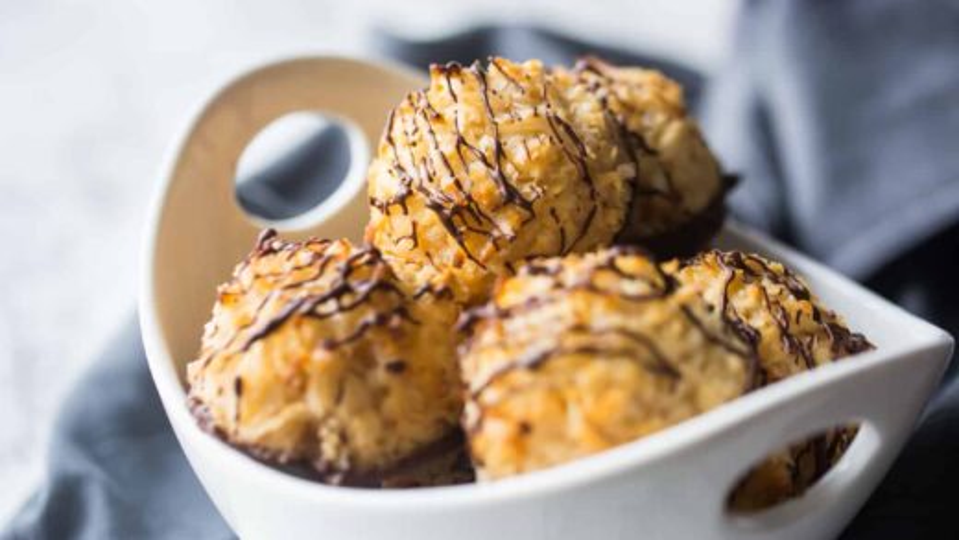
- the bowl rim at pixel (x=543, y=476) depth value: 34.0 cm
